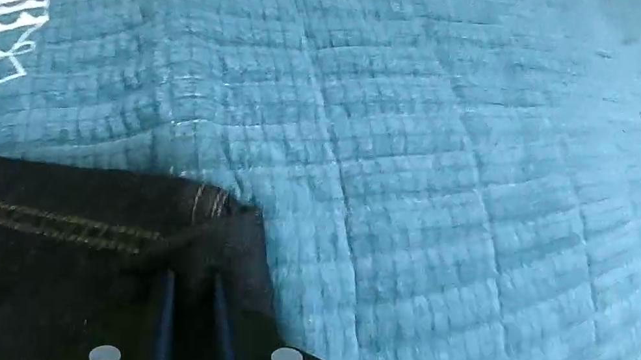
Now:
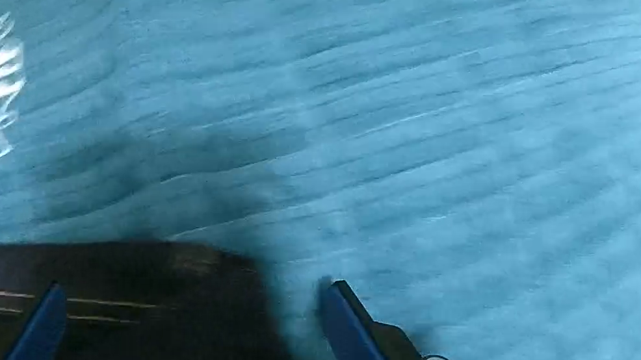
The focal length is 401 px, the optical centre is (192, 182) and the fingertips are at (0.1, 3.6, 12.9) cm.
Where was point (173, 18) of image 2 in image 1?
out of view
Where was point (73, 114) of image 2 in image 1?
[97, 52]
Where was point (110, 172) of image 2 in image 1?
[127, 108]
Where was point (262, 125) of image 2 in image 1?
[278, 94]
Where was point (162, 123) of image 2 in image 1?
[188, 72]
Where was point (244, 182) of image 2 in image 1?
[255, 138]
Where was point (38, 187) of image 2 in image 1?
[47, 111]
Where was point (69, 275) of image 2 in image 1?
[75, 195]
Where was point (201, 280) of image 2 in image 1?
[207, 217]
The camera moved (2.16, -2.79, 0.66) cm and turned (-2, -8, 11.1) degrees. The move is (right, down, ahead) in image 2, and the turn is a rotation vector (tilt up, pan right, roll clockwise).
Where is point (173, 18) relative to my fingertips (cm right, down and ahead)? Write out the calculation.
Same point in image 1: out of view, so can't triangulate
Depth by eye ~ 16.6 cm
Right of the camera ~ -0.8 cm
Down from the camera ~ -7.2 cm
From the fingertips = (right, down, depth) - fingertips = (-0.8, -7.2, 16.6) - (0.1, 3.6, 12.9) = (-0.9, -10.8, 3.7) cm
Between the fingers? no
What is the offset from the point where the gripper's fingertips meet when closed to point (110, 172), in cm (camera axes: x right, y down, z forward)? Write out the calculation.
Same point in image 1: (127, 108)
Lens distortion: small
Corrected for the turn = (127, 108) rotated by (2, 8, -11.1) degrees = (169, 103)
Shift in y = 103 - 172 = -69 px
Pixels from centre = 103 - 182 = -79 px
Depth = (focal length * move down - pixels from centre * move ahead) / shift = (401 * (-2.79) - (-79) * 0.66) / (-69) = (-1118.79 - (-52.14)) / (-69) = -1066.65 / (-69) = 15.5 cm
Right of the camera = (x - centre x) * depth / focal length = (110 - 192) * 15.5 / 401 = -3.2 cm
Down from the camera = (y - centre y) * depth / focal length = (172 - 182) * 15.5 / 401 = -0.4 cm
From the fingertips = (right, down, depth) - fingertips = (-3.2, -0.4, 15.5) - (0.1, 3.6, 12.9) = (-3.3, -4.0, 2.6) cm
Between the fingers? no
